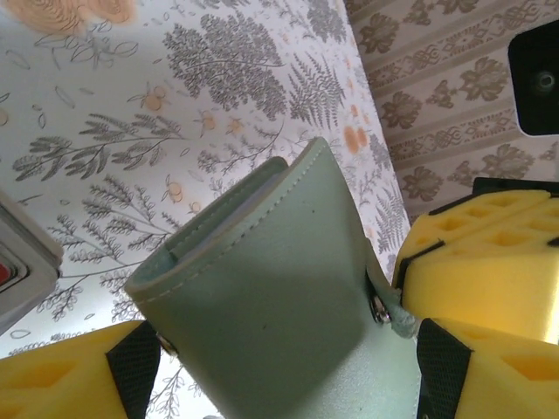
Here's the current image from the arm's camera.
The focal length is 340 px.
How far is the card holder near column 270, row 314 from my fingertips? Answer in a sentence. The card holder near column 270, row 314 sits 0.6 inches from the gripper's fingertips.
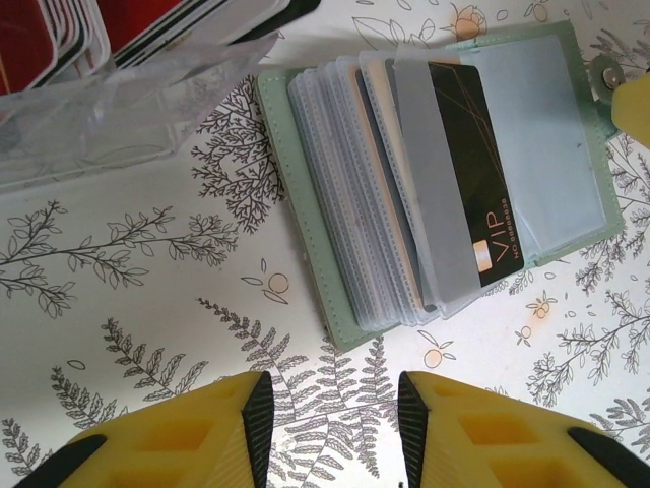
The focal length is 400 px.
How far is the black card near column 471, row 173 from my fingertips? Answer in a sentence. The black card near column 471, row 173 sits 3.9 inches from the gripper's fingertips.
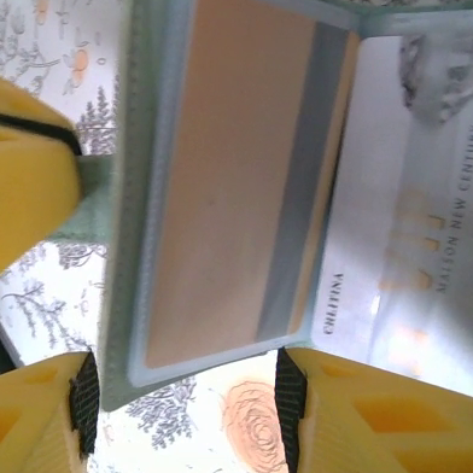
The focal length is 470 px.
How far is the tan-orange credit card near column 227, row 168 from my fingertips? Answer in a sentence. The tan-orange credit card near column 227, row 168 sits 1.7 inches from the gripper's fingertips.
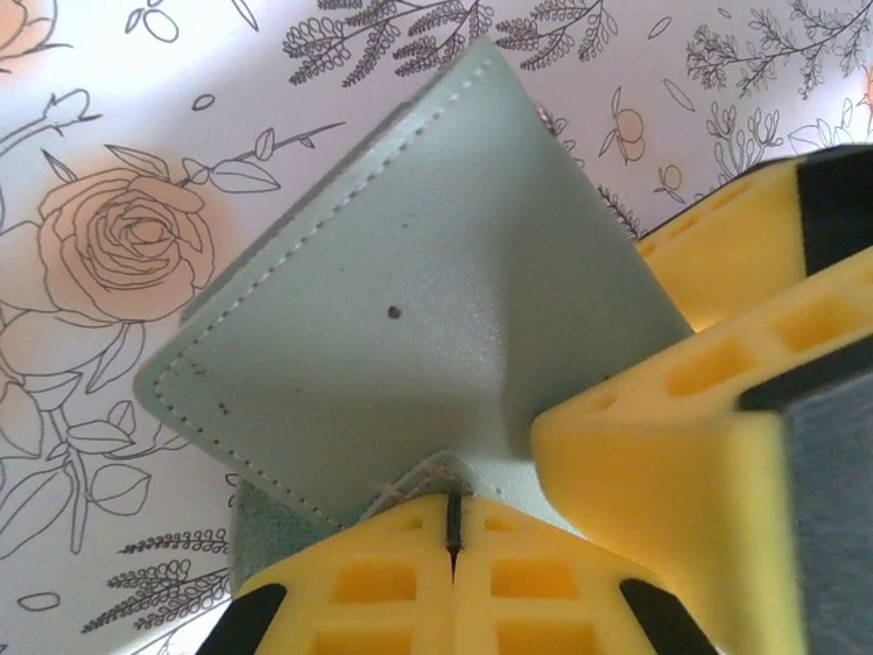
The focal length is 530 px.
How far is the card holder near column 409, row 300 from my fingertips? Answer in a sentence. The card holder near column 409, row 300 sits 1.6 inches from the gripper's fingertips.
